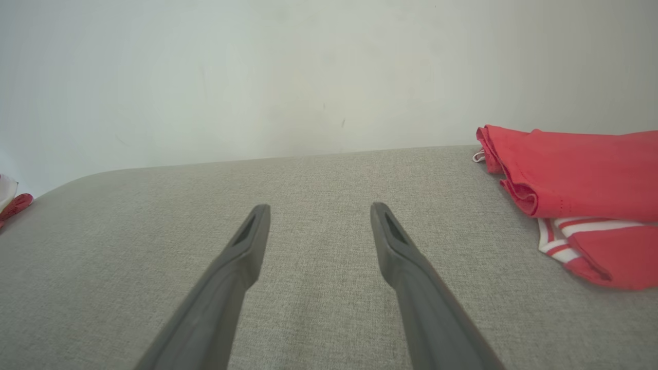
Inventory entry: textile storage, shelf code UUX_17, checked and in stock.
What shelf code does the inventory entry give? The shelf code given is UUX_17.
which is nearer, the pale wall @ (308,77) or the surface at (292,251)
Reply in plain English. I'd say the surface at (292,251).
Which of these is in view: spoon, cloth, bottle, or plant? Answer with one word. Cloth
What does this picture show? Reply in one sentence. Two dark gripper fingers reach over a grey fabric-like surface, with folded red cloth on the right, a bit of something red and white at the left edge, and a pale wall behind.
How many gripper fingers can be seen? Two fingers
